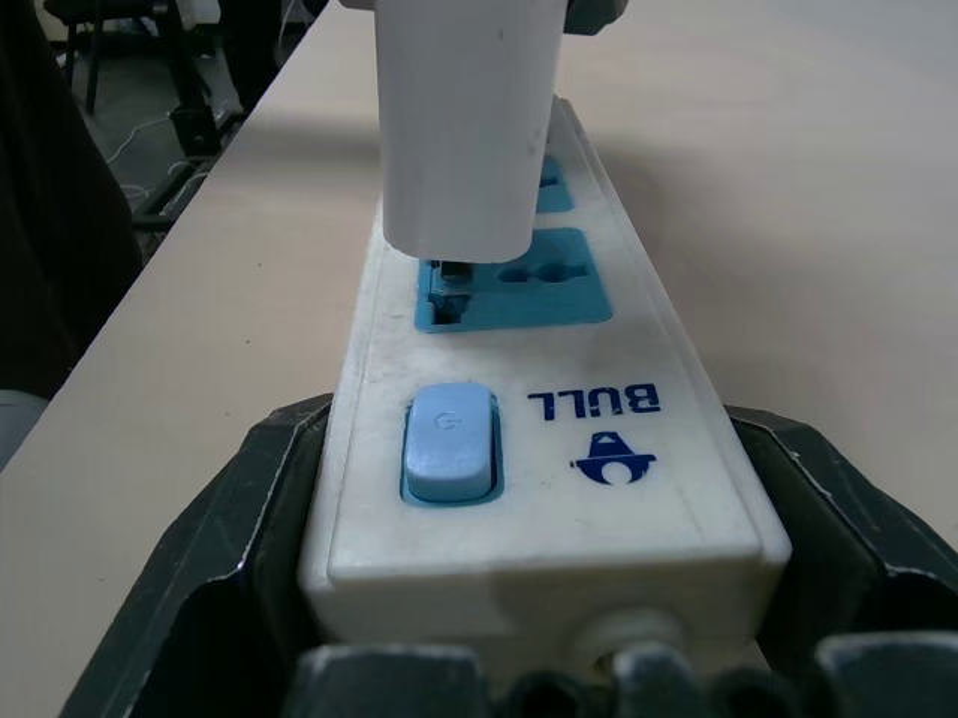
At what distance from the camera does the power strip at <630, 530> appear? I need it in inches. approx. 2.5 inches
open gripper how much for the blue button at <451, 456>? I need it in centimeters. approx. 1.0 centimeters
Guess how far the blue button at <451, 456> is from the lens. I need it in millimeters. approx. 69 millimeters
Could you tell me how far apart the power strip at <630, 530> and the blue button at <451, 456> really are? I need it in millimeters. approx. 21 millimeters
